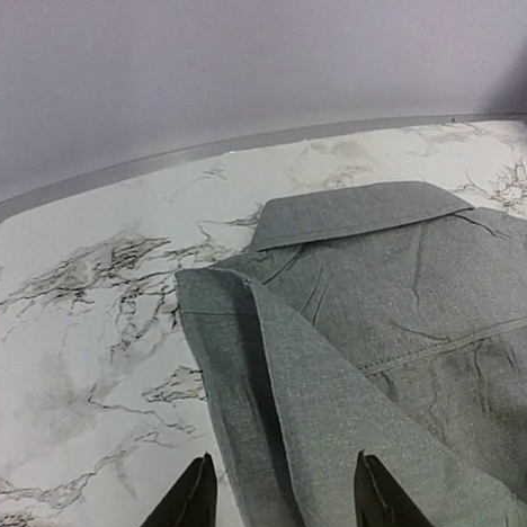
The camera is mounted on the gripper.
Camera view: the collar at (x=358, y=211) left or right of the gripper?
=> right
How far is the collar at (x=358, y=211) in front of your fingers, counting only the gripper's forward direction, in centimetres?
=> 18.0
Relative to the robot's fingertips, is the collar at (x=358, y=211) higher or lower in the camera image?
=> higher
